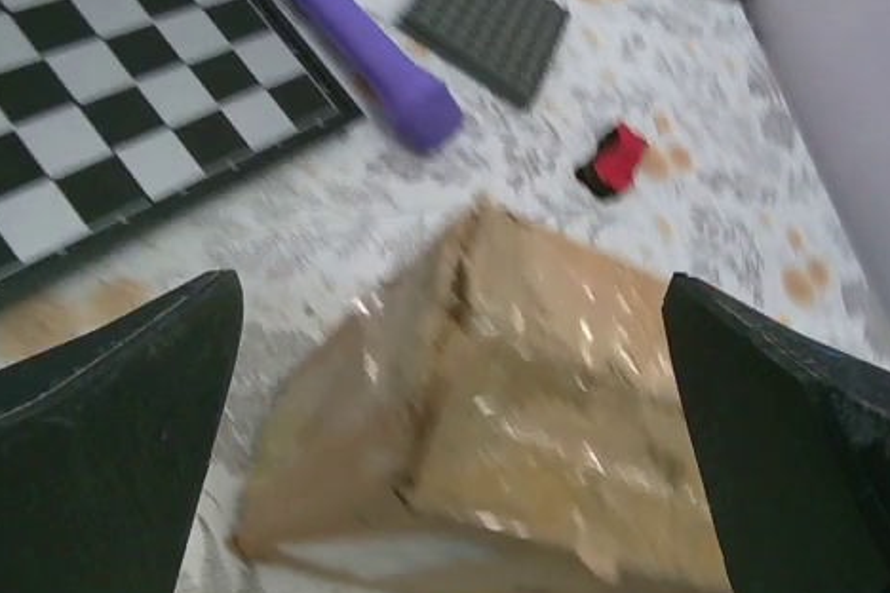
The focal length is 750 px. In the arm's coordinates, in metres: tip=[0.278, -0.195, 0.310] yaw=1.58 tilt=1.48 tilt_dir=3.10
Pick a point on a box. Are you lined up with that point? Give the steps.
Box: pixel (478, 449)
Spot straight below the gripper: (184, 520)
Error right in the image ≈ 0.044 m
Error up in the image ≈ -0.009 m (as if seen from straight overhead; perspective puts the point's pixel above the landing spot)
Image right, in the arm's axes = (cos(yaw), sin(yaw)) = (cos(1.58), sin(1.58)) = (-0.009, 1.000)
Image up, in the arm's axes = (-sin(yaw), cos(yaw)) = (-1.000, -0.009)
Move = error right * image right + error up * image up = 0.044 * (-0.009, 1.000) + (-0.009) * (-1.000, -0.009) = (0.009, 0.044) m
New position = tip + move = (0.278, -0.195) + (0.009, 0.044) = (0.287, -0.151) m
Length of the move = sqrt(0.009^2 + 0.044^2) = 0.045 m
Lined up (within 0.02 m)? 0.045 >= 0.02, so no
